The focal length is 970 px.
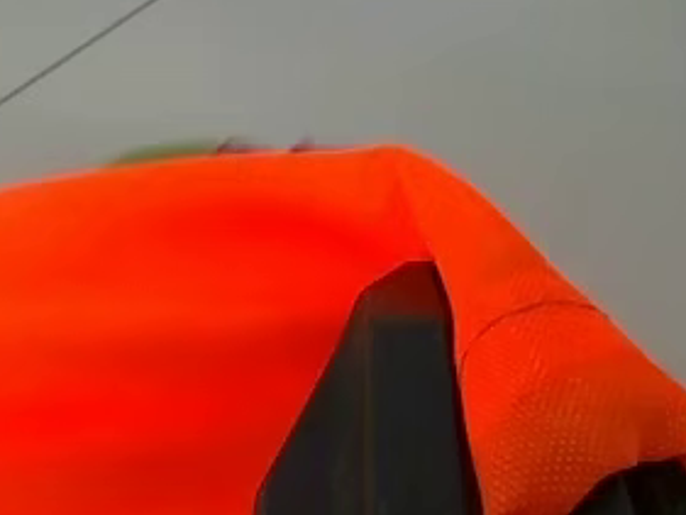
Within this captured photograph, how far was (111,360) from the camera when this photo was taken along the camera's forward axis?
118 millimetres

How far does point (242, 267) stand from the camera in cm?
12.0

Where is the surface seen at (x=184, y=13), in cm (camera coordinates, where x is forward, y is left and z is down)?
(26.5, 4.4, -6.8)

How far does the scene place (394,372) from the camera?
0.071 m

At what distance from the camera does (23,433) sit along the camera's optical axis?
4.65 inches

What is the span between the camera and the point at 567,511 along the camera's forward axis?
63 millimetres

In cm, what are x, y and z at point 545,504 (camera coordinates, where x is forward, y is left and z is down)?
(6.2, -1.3, 1.6)

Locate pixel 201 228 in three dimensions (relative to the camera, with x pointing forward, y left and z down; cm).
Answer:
(12.3, 1.8, -0.4)

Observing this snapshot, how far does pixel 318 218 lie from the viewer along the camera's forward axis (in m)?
0.117

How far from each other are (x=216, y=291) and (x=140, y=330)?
0.034 ft

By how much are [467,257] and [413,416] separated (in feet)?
0.077

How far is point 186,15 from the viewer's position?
0.264 meters

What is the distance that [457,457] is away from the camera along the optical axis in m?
0.063

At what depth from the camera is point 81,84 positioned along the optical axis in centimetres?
25.3
